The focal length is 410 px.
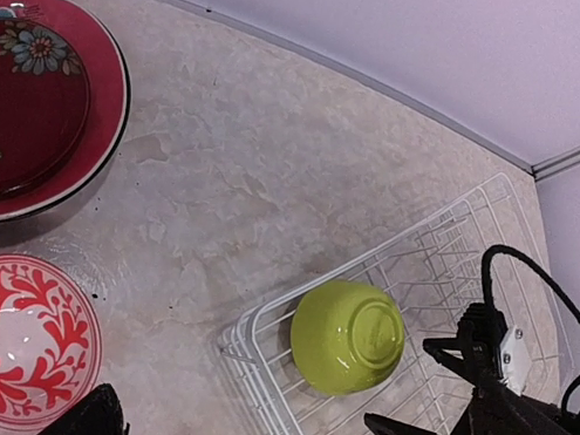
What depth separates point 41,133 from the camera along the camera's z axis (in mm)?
263

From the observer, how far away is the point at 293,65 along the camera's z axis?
49.6 centimetres

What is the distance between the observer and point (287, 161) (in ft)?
1.461

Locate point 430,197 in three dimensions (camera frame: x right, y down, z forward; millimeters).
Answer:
(198, -27, 562)

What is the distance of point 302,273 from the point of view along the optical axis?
0.413 meters

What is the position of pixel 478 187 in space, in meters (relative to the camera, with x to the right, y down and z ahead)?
(0.307, -0.048, 0.627)

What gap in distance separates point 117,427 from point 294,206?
1.142 feet

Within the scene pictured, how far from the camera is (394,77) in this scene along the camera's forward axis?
598 millimetres

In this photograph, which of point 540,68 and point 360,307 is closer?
point 360,307

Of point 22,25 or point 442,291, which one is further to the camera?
point 442,291

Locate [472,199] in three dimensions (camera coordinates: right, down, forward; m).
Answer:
(0.294, -0.027, 0.623)

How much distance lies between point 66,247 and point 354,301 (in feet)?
0.793

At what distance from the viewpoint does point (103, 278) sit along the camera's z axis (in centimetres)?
31.0

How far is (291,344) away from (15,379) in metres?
0.227

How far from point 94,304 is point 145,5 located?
1.063 feet

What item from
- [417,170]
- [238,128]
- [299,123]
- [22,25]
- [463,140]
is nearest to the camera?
[22,25]

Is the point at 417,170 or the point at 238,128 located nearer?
the point at 238,128

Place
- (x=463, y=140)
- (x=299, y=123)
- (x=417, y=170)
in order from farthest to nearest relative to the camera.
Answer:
(x=463, y=140) → (x=417, y=170) → (x=299, y=123)

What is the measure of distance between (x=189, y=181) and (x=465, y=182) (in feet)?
1.483

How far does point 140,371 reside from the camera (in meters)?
0.303

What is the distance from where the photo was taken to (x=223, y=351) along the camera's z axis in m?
0.345

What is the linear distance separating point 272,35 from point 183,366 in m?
0.407

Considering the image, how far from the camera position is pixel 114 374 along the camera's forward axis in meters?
0.292
